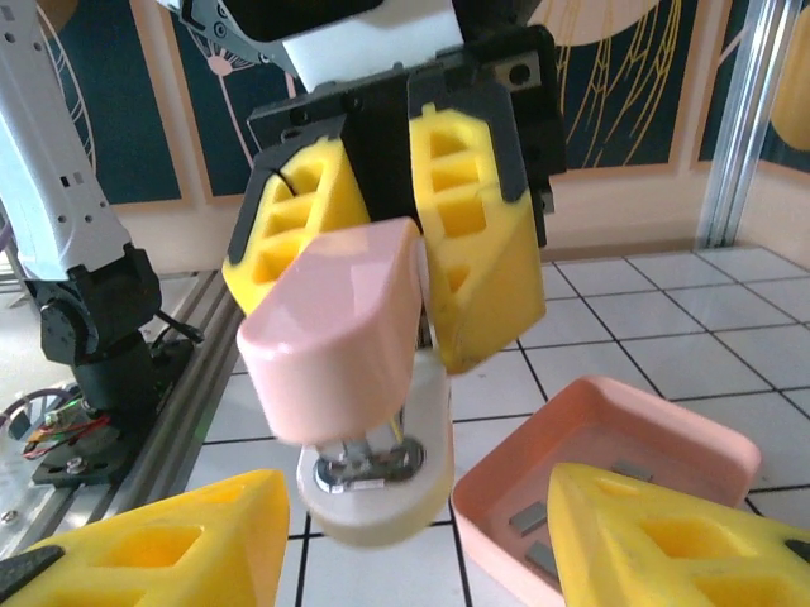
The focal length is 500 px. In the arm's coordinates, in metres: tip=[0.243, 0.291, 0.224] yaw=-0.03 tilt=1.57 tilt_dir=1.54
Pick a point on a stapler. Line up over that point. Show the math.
Stapler: pixel (336, 334)
Where the gripper would land: (415, 493)
Offset right in the picture: about -0.010 m
Offset up in the picture: about -0.013 m (as if seen from straight overhead; perspective puts the point's pixel above the landing spot)
Picture right, in the arm's axes = (cos(yaw), sin(yaw)) = (cos(-0.03), sin(-0.03)) = (1.000, -0.030)
Picture up, in the arm's axes = (-sin(yaw), cos(yaw)) = (0.030, 1.000)
Move = offset right * picture right + offset up * picture up = -0.010 * (1.000, -0.030) + (-0.013) * (0.030, 1.000) = (-0.010, -0.013) m
Target = tip + move = (0.243, 0.291) + (-0.010, -0.013) = (0.233, 0.278) m
Distance to move = sqrt((-0.010)^2 + (-0.013)^2) = 0.016 m
Lined up already (within 0.02 m)? 0.016 < 0.02, so yes
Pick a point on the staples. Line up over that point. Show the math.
Staples: pixel (528, 516)
Where the gripper would land: (415, 493)
Offset right in the picture: about 0.075 m
Offset up in the picture: about 0.169 m (as if seen from straight overhead; perspective puts the point's pixel below the landing spot)
Picture right, in the arm's axes = (cos(yaw), sin(yaw)) = (cos(-0.03), sin(-0.03)) = (1.000, -0.030)
Picture up, in the arm's axes = (-sin(yaw), cos(yaw)) = (0.030, 1.000)
Move = offset right * picture right + offset up * picture up = 0.075 * (1.000, -0.030) + 0.169 * (0.030, 1.000) = (0.080, 0.167) m
Target = tip + move = (0.243, 0.291) + (0.080, 0.167) = (0.323, 0.458) m
Distance to move = sqrt(0.080^2 + 0.167^2) = 0.185 m
Lined up already (within 0.02 m)? 0.185 >= 0.02, so no
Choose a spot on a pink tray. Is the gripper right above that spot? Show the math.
Pink tray: pixel (709, 443)
Where the gripper would land: (415, 493)
Offset right in the picture: about 0.206 m
Offset up in the picture: about 0.201 m
Picture right, in the arm's axes = (cos(yaw), sin(yaw)) = (cos(-0.03), sin(-0.03)) = (1.000, -0.030)
Picture up, in the arm's axes = (-sin(yaw), cos(yaw)) = (0.030, 1.000)
Move = offset right * picture right + offset up * picture up = 0.206 * (1.000, -0.030) + 0.201 * (0.030, 1.000) = (0.212, 0.195) m
Target = tip + move = (0.243, 0.291) + (0.212, 0.195) = (0.455, 0.486) m
Distance to move = sqrt(0.212^2 + 0.195^2) = 0.288 m
Lined up (within 0.02 m)? 0.288 >= 0.02, so no
